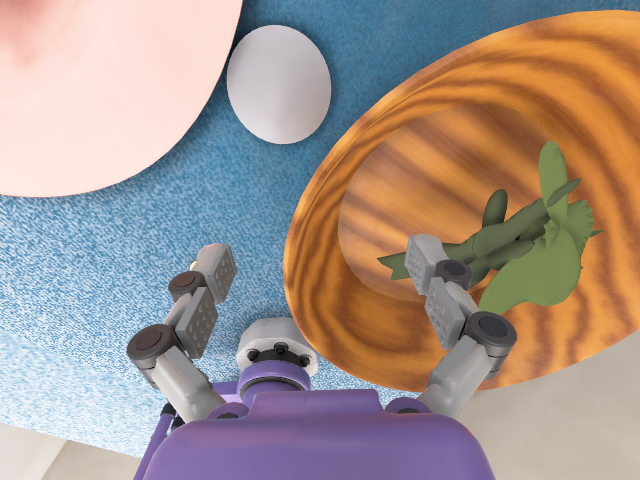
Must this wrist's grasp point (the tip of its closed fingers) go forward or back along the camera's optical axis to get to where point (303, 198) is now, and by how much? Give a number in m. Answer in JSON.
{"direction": "forward", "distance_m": 0.091}

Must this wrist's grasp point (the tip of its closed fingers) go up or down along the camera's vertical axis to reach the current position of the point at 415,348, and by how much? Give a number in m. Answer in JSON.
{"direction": "down", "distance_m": 0.161}

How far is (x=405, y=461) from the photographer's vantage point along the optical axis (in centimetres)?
4.6

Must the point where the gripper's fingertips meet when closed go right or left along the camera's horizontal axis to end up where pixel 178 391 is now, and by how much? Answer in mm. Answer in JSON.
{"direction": "left", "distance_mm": 38}

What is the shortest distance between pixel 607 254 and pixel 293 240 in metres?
0.388

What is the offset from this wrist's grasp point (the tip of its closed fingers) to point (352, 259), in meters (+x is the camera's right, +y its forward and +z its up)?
(0.049, 0.273, -0.023)

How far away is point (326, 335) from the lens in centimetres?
34.4

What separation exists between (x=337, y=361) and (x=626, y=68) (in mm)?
380

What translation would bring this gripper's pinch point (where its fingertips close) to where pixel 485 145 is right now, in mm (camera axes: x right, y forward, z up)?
(193, 186, 116)

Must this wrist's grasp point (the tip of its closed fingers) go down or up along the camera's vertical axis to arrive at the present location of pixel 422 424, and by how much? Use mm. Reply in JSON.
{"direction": "down", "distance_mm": 28}

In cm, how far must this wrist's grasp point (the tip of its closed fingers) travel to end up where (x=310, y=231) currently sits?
17.2

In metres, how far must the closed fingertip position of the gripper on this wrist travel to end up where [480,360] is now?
0.076

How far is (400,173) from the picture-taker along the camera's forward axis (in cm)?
33.3

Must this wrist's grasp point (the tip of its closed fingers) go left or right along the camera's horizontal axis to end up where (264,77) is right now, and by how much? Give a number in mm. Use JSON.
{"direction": "left", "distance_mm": 57}

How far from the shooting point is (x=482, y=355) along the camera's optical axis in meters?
0.076

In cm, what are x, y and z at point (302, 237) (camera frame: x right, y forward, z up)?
(-1.7, 27.1, 0.2)

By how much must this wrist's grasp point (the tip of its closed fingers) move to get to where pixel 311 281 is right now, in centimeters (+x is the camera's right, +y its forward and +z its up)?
(-1.0, 20.3, -4.5)

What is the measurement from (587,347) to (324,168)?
15.97 inches

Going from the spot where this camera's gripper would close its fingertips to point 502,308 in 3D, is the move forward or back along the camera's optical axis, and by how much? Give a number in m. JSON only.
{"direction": "forward", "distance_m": 0.171}

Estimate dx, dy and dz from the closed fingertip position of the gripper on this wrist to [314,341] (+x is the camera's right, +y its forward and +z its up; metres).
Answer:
(-0.006, 0.190, -0.114)
